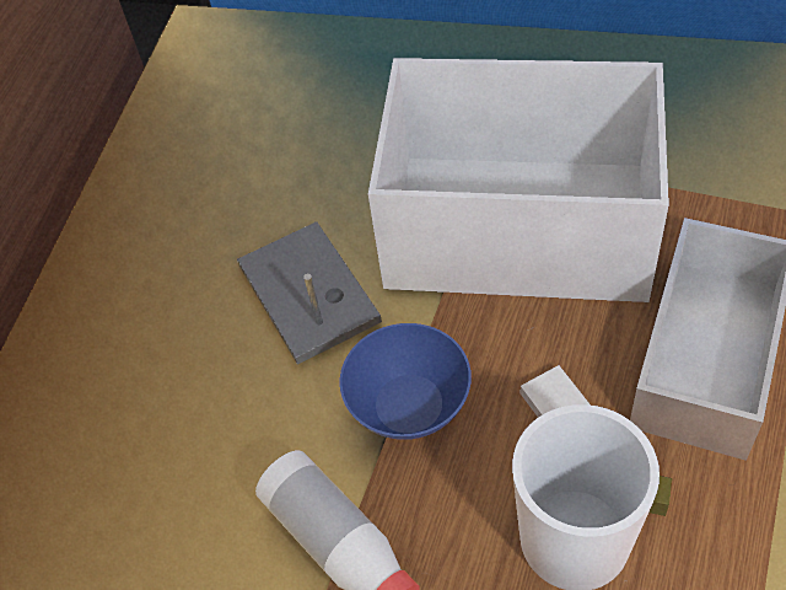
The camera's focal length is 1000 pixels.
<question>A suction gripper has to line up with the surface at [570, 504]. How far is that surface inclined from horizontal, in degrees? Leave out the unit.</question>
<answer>0</answer>
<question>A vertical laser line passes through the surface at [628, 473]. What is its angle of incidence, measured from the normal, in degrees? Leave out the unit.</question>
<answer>87</answer>
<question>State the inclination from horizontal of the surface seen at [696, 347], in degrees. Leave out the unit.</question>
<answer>0</answer>
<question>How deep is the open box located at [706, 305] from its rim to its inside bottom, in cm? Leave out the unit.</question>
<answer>4.9</answer>
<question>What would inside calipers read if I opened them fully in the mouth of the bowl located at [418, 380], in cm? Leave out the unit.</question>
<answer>8.7</answer>
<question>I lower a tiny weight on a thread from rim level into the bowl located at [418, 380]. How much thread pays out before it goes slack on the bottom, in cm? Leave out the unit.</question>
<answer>3.6</answer>
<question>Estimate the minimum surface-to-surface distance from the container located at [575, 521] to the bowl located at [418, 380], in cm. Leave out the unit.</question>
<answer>6.6</answer>
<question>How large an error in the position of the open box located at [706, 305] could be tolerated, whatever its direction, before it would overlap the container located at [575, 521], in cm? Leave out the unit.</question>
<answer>5.2</answer>
